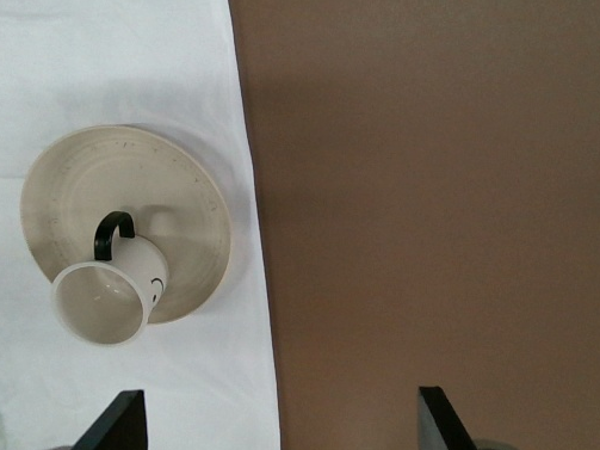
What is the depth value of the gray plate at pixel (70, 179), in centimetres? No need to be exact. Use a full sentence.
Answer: The z-distance from the camera to the gray plate at pixel (70, 179) is 49 centimetres.
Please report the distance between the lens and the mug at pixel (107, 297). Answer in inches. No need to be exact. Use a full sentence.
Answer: The distance from the camera to the mug at pixel (107, 297) is 21 inches.
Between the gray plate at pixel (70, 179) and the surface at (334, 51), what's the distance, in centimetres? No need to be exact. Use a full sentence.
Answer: As the crow flies, the gray plate at pixel (70, 179) to the surface at (334, 51) is 30 centimetres.
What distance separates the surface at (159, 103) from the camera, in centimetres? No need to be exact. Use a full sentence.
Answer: The camera sees the surface at (159, 103) at a depth of 47 centimetres.
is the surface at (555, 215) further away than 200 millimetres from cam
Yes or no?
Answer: yes
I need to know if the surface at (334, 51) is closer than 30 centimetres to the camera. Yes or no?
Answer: no
